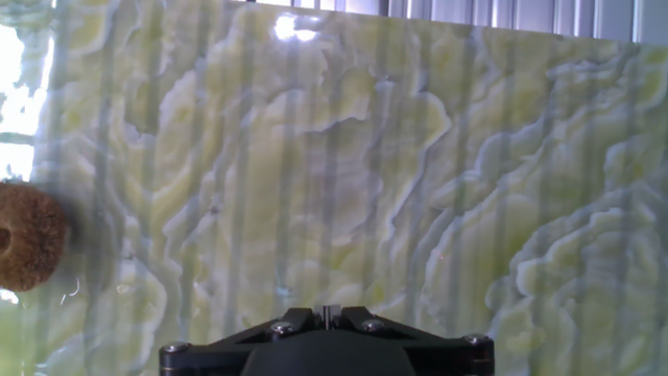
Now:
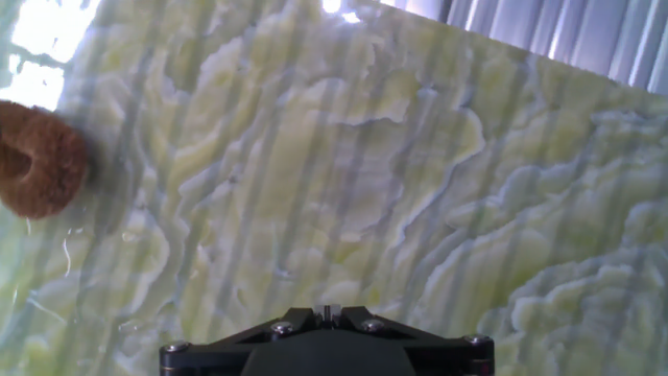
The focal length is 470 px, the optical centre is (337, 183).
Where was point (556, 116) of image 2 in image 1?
[513, 80]
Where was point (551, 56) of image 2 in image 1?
[495, 25]
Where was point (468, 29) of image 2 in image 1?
[409, 17]
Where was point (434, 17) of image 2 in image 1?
[375, 12]
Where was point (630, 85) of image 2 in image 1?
[576, 35]
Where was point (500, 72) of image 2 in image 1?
[449, 50]
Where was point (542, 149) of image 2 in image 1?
[507, 115]
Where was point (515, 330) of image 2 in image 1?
[523, 295]
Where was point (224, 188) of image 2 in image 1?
[208, 220]
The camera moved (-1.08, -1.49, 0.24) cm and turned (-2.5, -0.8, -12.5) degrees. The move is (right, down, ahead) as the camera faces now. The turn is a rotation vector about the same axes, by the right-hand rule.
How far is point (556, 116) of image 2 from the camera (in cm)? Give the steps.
Match in image 1: (513, 80)
Lens distortion: small
With the camera's turn undone = (513, 80) rotated by (2.5, 0.8, 12.5) degrees = (543, 100)
Disparity in y = 100 − 116 = -16 px
Pixels from centre = 100 − 183 = -83 px
Depth = (focal length × move down − pixels from centre × move ahead) ÷ disparity = (470 × (-1.49) − (-83) × 0.24) ÷ (-16) = (-700.3 − (-19.92)) ÷ (-16) = -680.38 ÷ (-16) = 42.5 cm
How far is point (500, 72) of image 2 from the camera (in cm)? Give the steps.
Match in image 1: (449, 50)
Lens distortion: small
With the camera's turn undone = (449, 50) rotated by (2.5, 0.8, 12.5) degrees = (486, 56)
Disparity in y = 56 − 72 = -16 px
Pixels from centre = 56 − 183 = -127 px
Depth = (focal length × move down − pixels from centre × move ahead) ÷ disparity = (470 × (-1.49) − (-127) × 0.24) ÷ (-16) = (-700.3 − (-30.48)) ÷ (-16) = -669.82 ÷ (-16) = 41.9 cm
